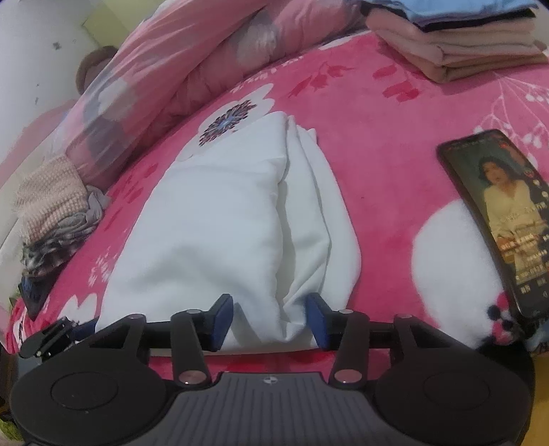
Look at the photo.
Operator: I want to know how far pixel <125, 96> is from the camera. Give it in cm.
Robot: Pixel <125, 96> sits about 57.3 centimeters away.
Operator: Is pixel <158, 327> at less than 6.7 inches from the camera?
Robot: yes
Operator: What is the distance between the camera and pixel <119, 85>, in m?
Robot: 0.555 meters, roughly.
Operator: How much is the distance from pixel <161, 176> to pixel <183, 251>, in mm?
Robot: The distance is about 401 millimeters.
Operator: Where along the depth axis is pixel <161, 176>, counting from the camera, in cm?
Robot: That's 53.2 centimeters.
